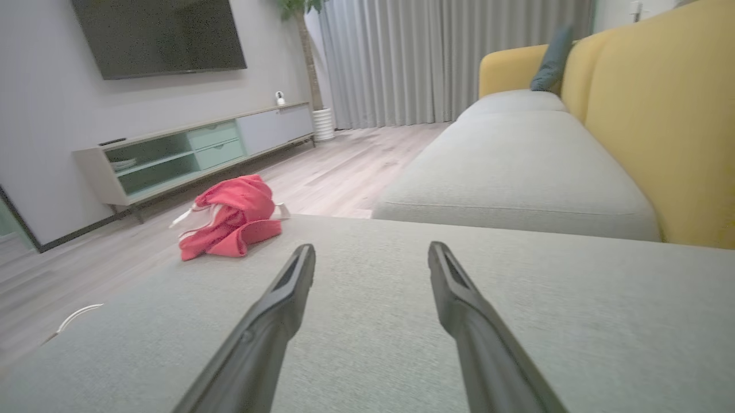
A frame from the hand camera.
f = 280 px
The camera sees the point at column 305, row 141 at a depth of 138.0 inches.
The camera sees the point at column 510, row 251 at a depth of 13.7 inches.
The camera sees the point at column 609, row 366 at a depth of 7.7 inches.
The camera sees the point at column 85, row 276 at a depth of 50.9 inches.
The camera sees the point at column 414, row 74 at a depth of 136.6 inches.
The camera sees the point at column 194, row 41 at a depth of 86.9 inches.
